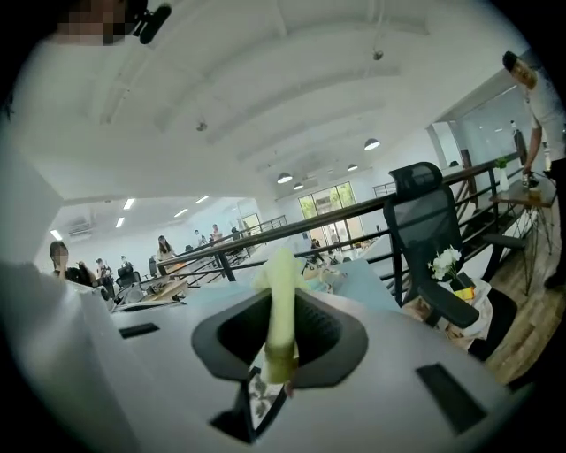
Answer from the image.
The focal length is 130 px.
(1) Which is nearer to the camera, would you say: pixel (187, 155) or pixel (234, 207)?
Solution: I'd say pixel (187, 155).
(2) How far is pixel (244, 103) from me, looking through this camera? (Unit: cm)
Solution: Around 233cm.
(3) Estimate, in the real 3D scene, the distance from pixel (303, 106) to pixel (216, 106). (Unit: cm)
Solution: Around 229cm, point to point.
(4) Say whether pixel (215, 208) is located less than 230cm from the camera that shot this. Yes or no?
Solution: No
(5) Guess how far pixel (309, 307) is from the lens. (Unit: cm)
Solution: 7cm.
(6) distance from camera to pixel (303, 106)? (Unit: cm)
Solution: Somewhere near 294cm.
